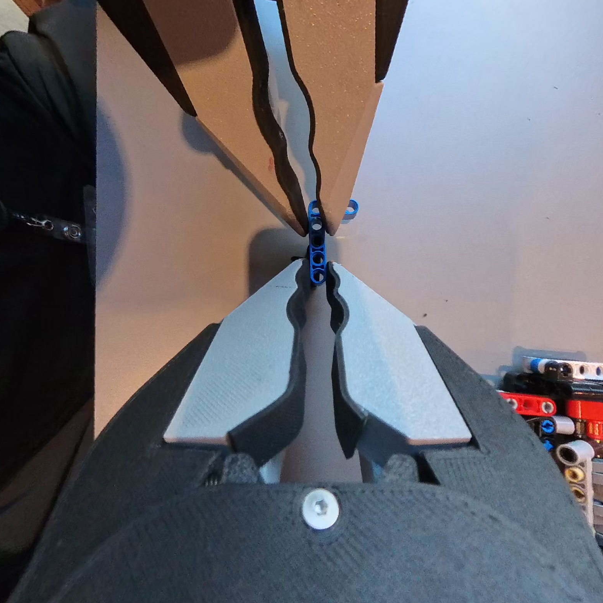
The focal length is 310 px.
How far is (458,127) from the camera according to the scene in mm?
171

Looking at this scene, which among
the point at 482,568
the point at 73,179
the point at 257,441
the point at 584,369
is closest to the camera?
the point at 482,568

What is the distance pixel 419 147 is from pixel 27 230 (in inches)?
9.15

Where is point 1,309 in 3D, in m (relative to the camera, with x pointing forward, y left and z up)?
(0.182, 0.164, -0.004)

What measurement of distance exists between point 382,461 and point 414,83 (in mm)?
199

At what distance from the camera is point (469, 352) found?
0.522 ft

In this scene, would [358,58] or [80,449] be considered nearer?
[358,58]

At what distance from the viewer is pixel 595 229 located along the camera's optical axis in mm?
163

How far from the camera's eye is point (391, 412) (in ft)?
0.226

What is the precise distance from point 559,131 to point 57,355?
13.43 inches

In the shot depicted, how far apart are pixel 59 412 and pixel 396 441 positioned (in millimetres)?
264

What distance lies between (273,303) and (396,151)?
0.406ft

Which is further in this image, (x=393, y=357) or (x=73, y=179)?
(x=73, y=179)

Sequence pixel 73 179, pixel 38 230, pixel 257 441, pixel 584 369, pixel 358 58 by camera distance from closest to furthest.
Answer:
1. pixel 257 441
2. pixel 358 58
3. pixel 584 369
4. pixel 38 230
5. pixel 73 179

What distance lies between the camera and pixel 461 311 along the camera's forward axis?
161mm

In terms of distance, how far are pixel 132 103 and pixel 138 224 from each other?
0.070 m

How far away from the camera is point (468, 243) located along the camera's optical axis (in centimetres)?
16.5

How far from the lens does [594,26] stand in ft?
0.572

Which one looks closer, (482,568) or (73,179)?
(482,568)

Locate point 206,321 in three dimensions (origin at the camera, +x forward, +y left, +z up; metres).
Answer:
(0.164, 0.048, -0.010)

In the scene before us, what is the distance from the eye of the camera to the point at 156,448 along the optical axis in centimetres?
6.5

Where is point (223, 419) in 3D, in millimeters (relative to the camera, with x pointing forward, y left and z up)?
(69, 17, -26)

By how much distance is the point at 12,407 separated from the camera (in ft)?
0.668
